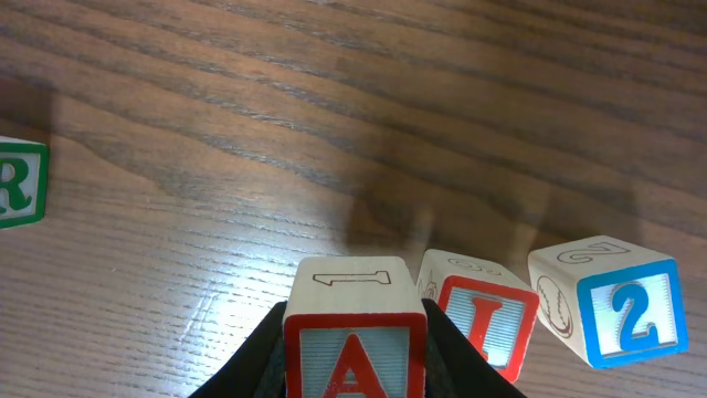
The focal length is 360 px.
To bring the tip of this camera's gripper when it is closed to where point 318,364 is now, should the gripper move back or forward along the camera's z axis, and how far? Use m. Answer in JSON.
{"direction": "back", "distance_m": 0.019}

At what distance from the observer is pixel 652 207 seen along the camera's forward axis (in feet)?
0.430

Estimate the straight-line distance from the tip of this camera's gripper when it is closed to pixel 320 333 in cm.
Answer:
2.2

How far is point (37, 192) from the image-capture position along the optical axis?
13.0 centimetres

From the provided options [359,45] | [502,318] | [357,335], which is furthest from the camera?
[359,45]

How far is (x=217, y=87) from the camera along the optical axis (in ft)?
0.425

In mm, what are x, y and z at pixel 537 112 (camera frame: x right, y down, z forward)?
(67, -31, 128)

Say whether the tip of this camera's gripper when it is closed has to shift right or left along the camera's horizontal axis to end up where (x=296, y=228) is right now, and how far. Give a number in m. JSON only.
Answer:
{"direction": "left", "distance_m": 0.020}

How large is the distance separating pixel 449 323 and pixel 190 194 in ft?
0.339

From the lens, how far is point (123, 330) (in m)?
0.140

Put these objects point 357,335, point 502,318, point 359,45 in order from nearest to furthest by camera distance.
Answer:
1. point 357,335
2. point 502,318
3. point 359,45

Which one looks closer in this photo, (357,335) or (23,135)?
(357,335)

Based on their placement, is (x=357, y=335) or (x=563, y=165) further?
(x=563, y=165)

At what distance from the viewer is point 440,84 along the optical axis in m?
0.128

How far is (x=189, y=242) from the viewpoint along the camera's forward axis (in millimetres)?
136

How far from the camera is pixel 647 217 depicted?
0.132m

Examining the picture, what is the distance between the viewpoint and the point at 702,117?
5.02 inches

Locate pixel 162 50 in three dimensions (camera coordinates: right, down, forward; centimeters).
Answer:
(-6.8, -5.3, 12.9)

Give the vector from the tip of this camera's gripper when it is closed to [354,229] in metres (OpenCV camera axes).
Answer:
(0.002, -0.023, 0.039)

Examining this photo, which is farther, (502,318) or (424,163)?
(424,163)

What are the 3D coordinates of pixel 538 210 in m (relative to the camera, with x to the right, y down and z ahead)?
(0.070, 0.005, 0.132)

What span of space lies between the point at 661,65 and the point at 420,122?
8.7 centimetres

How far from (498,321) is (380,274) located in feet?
0.138

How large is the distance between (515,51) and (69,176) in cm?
17.1

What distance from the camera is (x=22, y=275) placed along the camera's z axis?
5.45 inches

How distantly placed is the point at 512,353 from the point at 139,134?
14.6cm

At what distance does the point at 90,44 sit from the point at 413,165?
12.5cm
